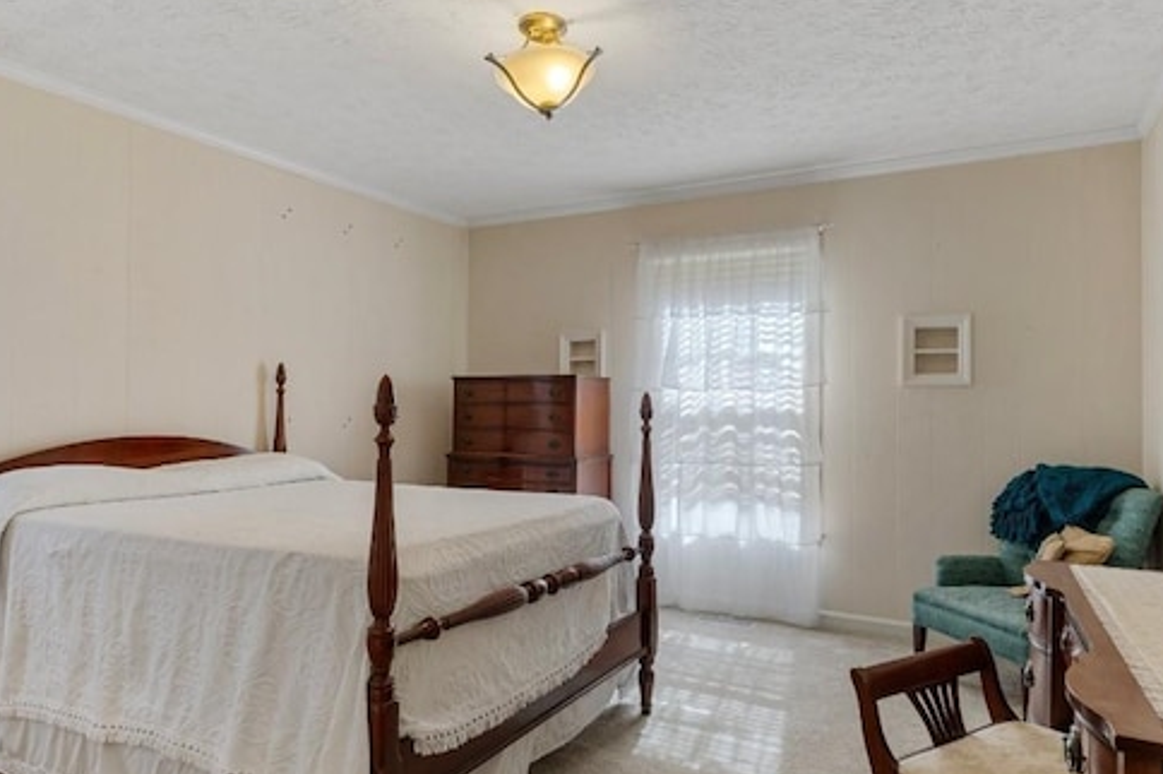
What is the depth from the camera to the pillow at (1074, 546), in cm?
309.8
